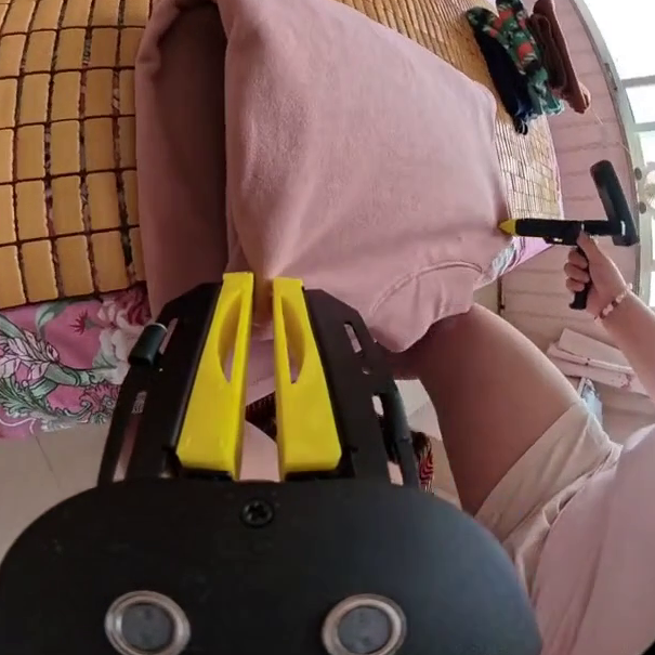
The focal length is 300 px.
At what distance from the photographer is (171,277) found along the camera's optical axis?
0.174m

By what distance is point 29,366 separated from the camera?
0.138 m

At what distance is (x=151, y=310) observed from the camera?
0.580 feet

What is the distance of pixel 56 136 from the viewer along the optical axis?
0.116m

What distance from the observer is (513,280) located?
1870mm

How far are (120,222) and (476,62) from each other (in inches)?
30.53

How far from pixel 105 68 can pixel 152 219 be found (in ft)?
0.406

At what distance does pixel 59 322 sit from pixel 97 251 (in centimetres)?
5.4

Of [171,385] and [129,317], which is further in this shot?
[129,317]

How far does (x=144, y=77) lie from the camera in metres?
0.129

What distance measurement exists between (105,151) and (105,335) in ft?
0.409

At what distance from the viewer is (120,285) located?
16.4cm

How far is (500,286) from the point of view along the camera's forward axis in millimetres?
1985

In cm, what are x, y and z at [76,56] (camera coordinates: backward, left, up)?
(-10.3, 16.6, 18.3)

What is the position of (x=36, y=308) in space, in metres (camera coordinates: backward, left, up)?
(-0.135, 0.182, 0.004)

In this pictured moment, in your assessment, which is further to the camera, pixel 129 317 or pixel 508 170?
pixel 508 170

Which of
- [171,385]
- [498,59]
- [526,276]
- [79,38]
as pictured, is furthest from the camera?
[526,276]

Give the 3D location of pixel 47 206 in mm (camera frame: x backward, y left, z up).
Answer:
(-125, 172, 70)

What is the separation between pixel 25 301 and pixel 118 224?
0.268 feet

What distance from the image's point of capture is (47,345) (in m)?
0.144

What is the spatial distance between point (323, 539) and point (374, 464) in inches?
0.89

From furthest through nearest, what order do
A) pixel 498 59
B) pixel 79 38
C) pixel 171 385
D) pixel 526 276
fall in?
pixel 526 276 > pixel 498 59 > pixel 79 38 > pixel 171 385

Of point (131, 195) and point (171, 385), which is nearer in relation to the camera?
point (171, 385)
